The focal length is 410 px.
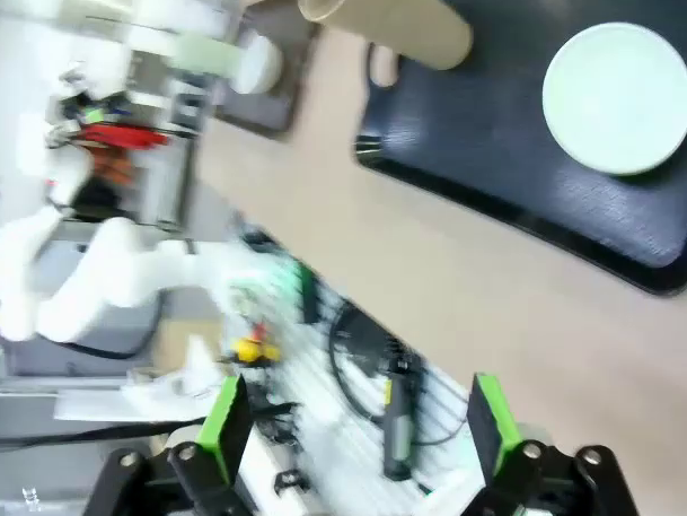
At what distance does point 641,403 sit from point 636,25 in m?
0.304

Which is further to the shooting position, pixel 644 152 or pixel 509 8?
pixel 509 8

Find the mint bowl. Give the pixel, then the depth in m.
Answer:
[619,94], 0.236 m

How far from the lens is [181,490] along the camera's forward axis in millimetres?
88

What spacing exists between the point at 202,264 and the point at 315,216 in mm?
451

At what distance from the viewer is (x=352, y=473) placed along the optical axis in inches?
28.15

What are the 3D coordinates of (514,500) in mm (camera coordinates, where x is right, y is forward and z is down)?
(38, 74, 54)

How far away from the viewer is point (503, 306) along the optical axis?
1.138ft

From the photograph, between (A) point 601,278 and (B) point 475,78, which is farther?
(B) point 475,78

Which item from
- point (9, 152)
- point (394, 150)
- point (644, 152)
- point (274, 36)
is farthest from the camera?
point (9, 152)

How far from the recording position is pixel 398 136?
455mm

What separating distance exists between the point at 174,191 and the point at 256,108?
11.438ft

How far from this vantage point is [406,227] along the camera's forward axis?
0.446 meters

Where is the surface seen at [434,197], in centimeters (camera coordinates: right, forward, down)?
(9.5, 41.5, -6.4)

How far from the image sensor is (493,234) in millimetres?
358

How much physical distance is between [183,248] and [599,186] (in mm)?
851

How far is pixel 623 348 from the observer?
255 millimetres

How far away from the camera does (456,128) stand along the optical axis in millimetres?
391
